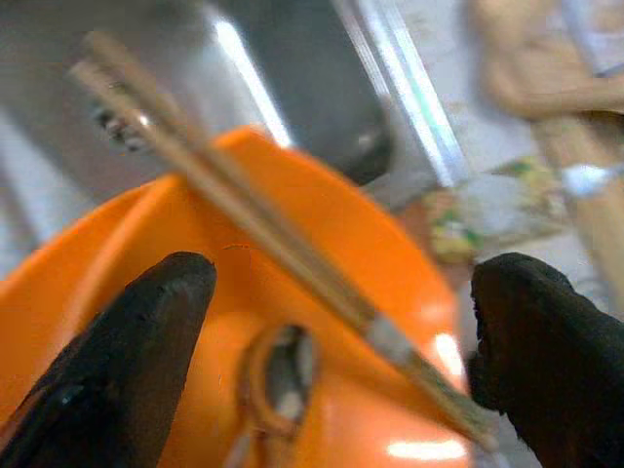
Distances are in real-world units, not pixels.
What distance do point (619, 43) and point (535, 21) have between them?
7.7 cm

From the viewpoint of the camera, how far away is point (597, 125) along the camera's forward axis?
1.424ft

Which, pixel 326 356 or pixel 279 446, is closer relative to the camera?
pixel 279 446

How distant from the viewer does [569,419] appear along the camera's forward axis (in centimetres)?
6.6

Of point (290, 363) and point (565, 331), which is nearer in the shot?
point (565, 331)

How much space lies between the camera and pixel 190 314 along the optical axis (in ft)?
0.279

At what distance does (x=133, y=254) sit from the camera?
9.8cm

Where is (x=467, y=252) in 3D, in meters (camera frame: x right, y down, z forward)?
(0.156, 0.021, 0.391)

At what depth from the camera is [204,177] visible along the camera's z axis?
10.9 centimetres

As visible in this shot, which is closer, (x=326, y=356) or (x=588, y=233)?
(x=326, y=356)

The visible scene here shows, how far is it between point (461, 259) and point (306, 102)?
0.252 metres

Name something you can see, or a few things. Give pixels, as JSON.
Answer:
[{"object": "chopsticks", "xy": [265, 227]}]

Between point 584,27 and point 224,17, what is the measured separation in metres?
0.389

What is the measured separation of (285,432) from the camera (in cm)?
16.3

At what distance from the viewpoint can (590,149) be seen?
432mm

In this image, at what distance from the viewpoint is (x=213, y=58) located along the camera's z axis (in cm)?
48.5

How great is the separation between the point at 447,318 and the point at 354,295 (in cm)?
9.7

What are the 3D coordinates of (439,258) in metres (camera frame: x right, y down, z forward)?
(0.131, 0.029, 0.403)
